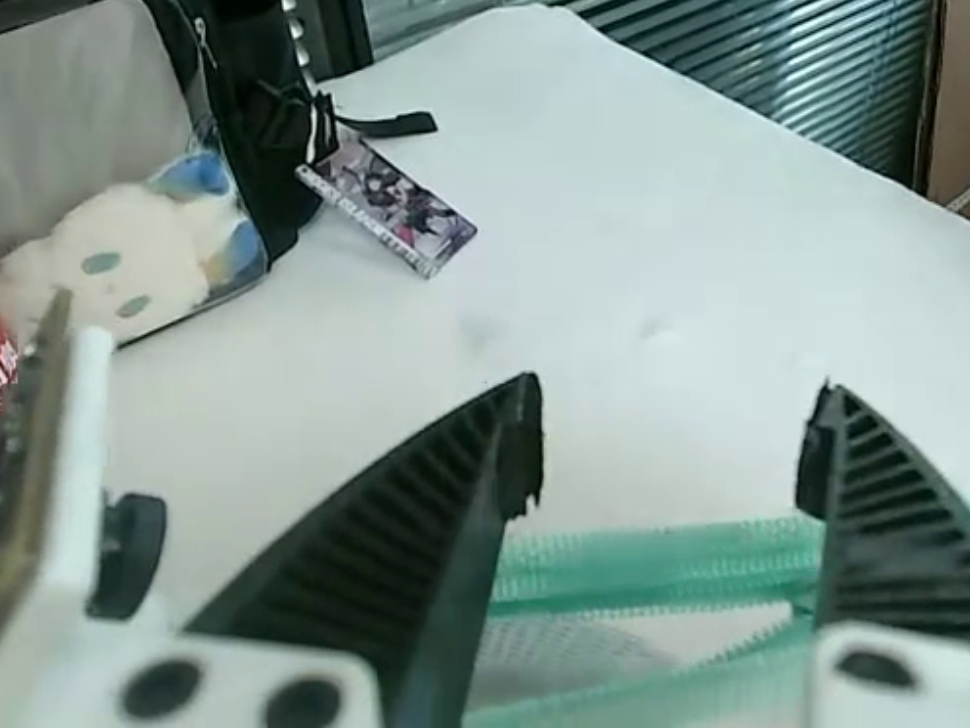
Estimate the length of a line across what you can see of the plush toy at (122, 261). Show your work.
Real size ≈ 7.6 cm
Edges: (90, 197), (155, 327)
Size in the image = sqrt((155 - 90)^2 + (327 - 197)^2) = 145 px
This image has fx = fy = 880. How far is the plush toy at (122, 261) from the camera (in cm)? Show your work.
Distance from the camera = focal length * real size / size in the image = 880 * 7.6 / 145 = 46.1 cm
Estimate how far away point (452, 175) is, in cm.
60.5
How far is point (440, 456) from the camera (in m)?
0.111
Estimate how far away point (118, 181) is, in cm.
43.3
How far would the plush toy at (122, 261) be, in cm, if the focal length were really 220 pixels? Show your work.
Distance from the camera = focal length * real size / size in the image = 220 * 7.6 / 145 = 11.5 cm
